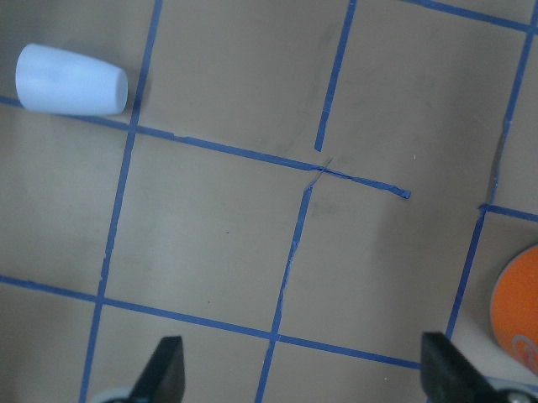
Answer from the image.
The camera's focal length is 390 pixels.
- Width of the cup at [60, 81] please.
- 7.1 cm
